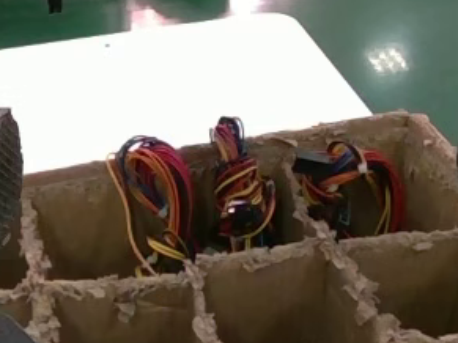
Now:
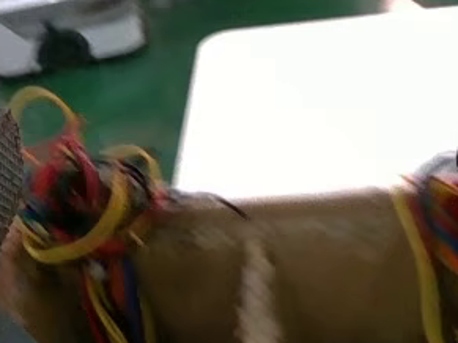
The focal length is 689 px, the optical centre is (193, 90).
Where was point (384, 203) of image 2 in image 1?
[101, 170]
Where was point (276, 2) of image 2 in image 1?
[28, 14]
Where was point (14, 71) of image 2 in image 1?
out of view
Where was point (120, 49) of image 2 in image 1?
out of view
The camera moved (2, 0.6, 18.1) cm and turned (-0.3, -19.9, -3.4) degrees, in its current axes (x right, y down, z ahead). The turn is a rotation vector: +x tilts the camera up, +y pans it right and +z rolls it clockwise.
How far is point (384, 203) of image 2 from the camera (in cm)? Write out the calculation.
Match in image 1: (101, 170)
Lens distortion: small
Without the rotation = (101, 170) rotated by (0.3, 19.9, 3.4) degrees = (338, 169)
Shift in x = 338 - 384 = -46 px
Pixels from centre = 338 - 193 = 145 px
Depth = (focal length · move right - pixels from centre · move ahead) / shift = (689 · 2 - 145 · 18.1) / (-46) = (1378 - 2624.5) / (-46) = -1246.5 / (-46) = 27.1 cm
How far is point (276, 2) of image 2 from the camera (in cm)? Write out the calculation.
Match in image 1: (28, 14)
Lens distortion: small
Without the rotation = (28, 14) rotated by (0.3, 19.9, 3.4) degrees = (275, 10)
Shift in y = 10 - 2 = 8 px, too small to triangulate
Depth by eye ≈ 288.3 cm
